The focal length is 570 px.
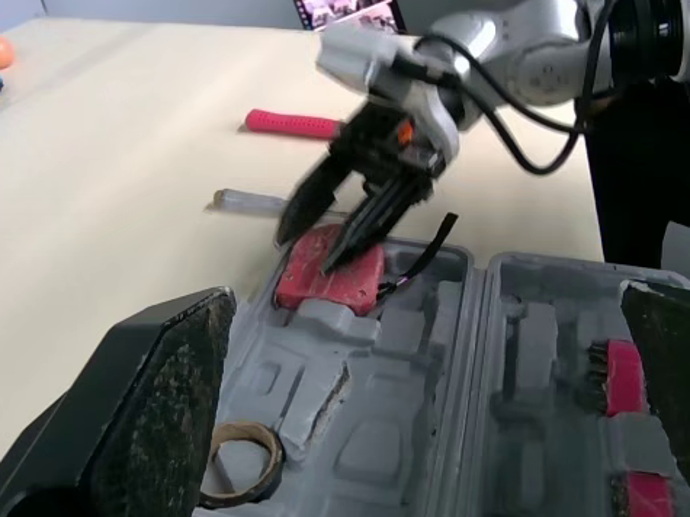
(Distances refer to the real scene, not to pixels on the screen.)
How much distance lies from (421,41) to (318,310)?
0.551 feet

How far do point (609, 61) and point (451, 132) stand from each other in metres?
0.103

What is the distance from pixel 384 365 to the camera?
0.994 ft

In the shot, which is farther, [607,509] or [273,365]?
[273,365]

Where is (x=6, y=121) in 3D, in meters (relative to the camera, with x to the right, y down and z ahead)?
(-0.351, -0.143, 0.602)

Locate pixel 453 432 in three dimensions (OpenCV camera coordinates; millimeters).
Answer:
(51, 81, 261)

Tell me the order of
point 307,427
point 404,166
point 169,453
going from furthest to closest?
point 404,166 → point 307,427 → point 169,453

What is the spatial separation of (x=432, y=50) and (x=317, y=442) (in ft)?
0.727

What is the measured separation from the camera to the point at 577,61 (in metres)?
0.314

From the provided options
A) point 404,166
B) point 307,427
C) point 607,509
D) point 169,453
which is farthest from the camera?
point 404,166

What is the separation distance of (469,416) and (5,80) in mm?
703

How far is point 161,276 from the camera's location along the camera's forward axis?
1.239 feet

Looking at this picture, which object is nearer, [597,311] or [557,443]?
[557,443]

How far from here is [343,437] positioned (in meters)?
0.270

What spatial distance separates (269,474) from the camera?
25.2 cm

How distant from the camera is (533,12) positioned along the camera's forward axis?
328 mm

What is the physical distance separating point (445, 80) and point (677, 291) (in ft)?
0.719

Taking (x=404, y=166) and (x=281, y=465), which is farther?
(x=404, y=166)

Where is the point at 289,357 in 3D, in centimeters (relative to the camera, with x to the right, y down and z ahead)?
(-2.9, 5.4, 31.0)

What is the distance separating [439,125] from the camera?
0.303 metres

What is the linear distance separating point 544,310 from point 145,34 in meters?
0.731

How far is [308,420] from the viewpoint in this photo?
0.278m

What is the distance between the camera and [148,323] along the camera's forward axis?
0.255ft
